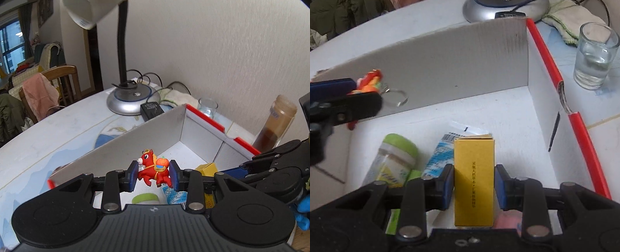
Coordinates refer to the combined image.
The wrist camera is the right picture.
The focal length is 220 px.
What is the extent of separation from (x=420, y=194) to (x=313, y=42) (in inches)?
57.34

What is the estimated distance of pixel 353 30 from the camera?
505 mm

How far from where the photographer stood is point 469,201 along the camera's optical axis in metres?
0.136

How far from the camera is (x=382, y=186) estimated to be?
0.087m

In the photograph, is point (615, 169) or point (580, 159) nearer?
point (580, 159)

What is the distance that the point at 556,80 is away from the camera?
0.499 feet

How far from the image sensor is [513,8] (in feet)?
1.127

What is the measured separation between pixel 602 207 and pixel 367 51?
483mm

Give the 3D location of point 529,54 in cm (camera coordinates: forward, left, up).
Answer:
(22.8, -7.2, 8.0)

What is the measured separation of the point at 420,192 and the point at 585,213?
0.208 feet

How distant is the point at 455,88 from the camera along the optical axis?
276 millimetres

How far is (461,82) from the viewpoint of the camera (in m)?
0.268

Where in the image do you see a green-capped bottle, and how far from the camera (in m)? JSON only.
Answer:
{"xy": [396, 160], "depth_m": 0.220}

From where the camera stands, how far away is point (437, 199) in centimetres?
9.6

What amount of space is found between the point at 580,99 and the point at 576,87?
0.022 meters

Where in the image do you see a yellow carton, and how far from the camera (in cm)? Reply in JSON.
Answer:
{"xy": [474, 182], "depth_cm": 13.7}

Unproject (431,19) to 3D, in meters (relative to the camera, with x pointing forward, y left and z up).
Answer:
(0.430, 0.075, 0.230)

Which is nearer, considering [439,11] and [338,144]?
[338,144]

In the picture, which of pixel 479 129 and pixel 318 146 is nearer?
pixel 318 146
